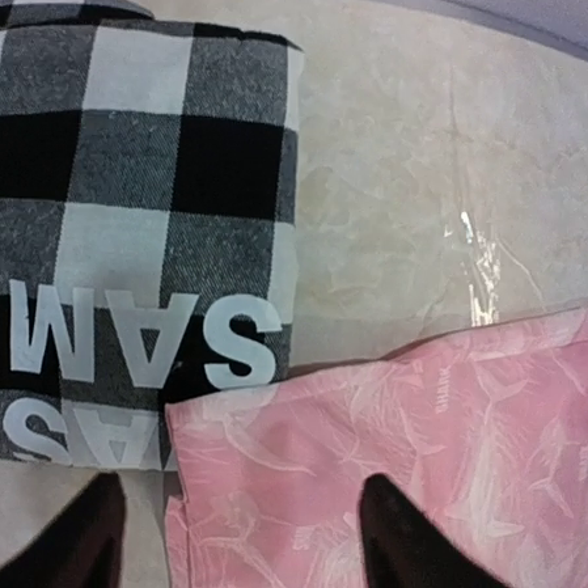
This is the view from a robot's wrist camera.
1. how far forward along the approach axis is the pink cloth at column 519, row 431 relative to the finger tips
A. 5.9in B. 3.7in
B.
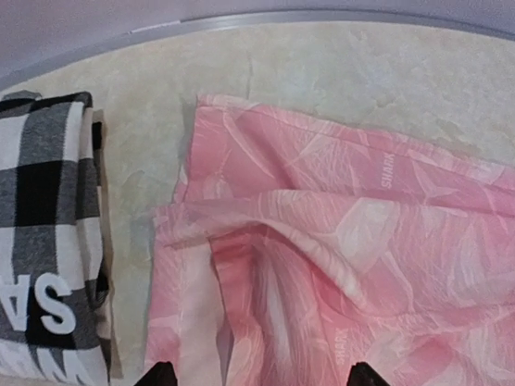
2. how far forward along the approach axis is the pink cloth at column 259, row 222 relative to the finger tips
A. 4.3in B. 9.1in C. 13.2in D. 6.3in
A.
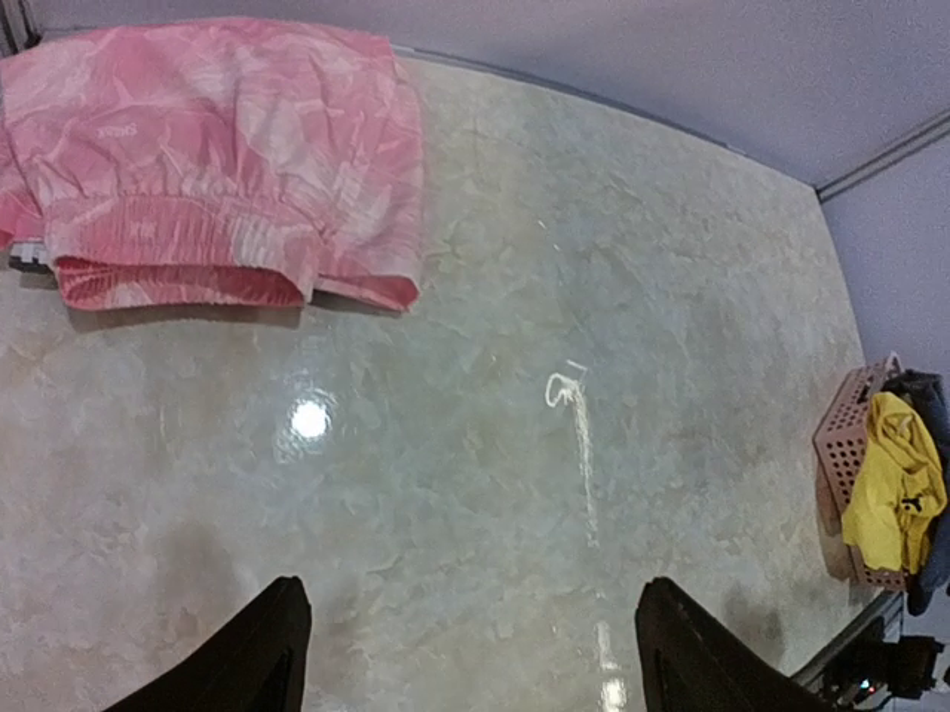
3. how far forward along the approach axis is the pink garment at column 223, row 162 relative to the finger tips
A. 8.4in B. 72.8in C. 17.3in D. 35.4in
A.
